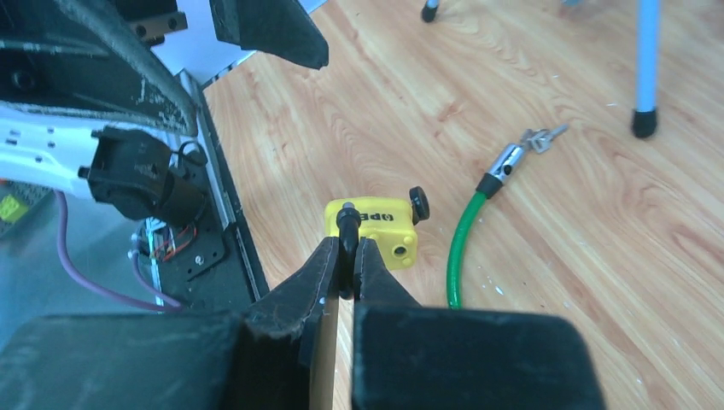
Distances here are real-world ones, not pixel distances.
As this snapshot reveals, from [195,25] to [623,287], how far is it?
694 mm

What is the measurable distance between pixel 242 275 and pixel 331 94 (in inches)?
10.55

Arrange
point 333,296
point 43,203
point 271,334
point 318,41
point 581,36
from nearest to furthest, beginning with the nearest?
1. point 271,334
2. point 333,296
3. point 318,41
4. point 581,36
5. point 43,203

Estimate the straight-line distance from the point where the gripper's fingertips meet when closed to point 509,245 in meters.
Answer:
0.246

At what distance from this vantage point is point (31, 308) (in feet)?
1.809

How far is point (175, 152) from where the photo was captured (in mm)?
502

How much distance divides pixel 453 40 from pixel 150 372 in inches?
20.10

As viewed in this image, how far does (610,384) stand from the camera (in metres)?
0.277

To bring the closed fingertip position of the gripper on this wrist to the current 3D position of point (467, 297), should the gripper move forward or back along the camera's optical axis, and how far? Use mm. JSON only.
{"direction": "forward", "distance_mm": 190}

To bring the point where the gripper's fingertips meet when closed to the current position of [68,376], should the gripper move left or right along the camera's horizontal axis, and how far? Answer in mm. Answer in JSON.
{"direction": "left", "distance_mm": 19}

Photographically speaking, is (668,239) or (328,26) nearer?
(668,239)

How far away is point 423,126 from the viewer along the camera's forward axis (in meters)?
0.432

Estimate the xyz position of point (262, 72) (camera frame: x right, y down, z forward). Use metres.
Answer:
(-0.153, -0.209, 0.584)

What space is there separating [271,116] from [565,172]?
1.272 ft

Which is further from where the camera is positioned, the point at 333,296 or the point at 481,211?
the point at 481,211

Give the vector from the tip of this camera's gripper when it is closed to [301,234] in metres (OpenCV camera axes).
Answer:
(-0.061, 0.019, 0.284)

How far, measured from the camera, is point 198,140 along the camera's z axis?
0.570 m

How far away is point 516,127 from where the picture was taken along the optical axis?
0.390 m

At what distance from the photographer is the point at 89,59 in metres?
0.121

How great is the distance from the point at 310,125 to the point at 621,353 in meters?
0.411

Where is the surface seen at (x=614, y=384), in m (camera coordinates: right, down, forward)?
(0.195, 0.139, 0.276)

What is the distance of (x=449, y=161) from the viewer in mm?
402

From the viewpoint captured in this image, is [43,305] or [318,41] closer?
[318,41]

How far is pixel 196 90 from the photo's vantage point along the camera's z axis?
0.655m

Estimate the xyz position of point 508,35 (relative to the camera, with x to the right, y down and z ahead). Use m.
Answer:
(0.182, -0.203, 0.441)

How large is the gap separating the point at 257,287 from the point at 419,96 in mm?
302

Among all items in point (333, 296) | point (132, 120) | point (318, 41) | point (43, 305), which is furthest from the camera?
point (43, 305)
